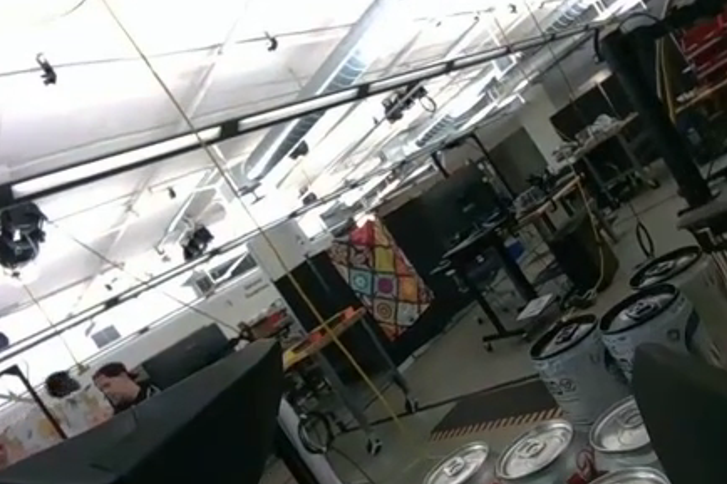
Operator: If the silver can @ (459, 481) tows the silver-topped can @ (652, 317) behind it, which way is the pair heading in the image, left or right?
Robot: left
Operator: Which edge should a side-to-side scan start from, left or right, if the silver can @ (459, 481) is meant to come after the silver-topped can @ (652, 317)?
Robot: right
